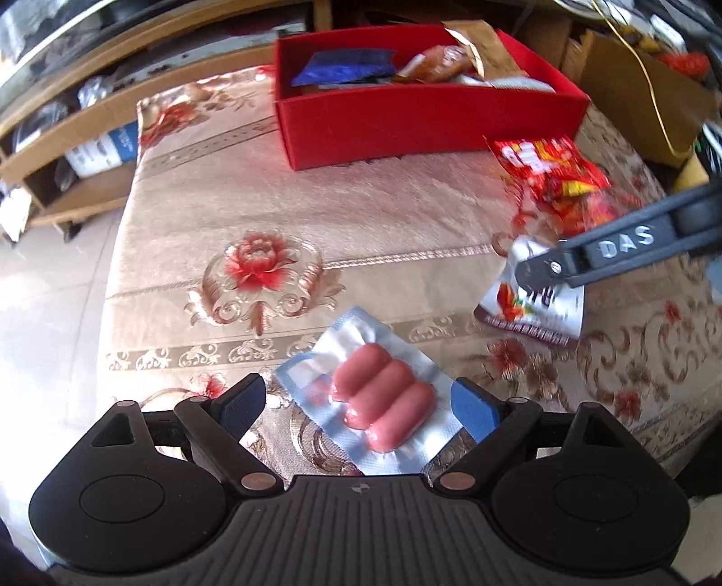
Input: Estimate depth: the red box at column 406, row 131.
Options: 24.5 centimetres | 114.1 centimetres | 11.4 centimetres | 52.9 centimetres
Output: 24.5 centimetres
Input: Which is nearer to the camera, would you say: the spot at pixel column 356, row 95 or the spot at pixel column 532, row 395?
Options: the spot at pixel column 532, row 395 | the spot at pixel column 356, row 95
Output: the spot at pixel column 532, row 395
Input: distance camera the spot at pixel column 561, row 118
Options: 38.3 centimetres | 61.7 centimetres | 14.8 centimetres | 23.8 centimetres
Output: 23.8 centimetres
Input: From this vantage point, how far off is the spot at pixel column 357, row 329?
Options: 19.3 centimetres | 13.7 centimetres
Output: 19.3 centimetres
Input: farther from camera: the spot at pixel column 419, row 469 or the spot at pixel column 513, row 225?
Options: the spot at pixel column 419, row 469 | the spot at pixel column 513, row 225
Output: the spot at pixel column 513, row 225
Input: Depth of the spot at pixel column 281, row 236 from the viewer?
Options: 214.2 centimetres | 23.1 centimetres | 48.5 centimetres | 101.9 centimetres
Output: 23.1 centimetres
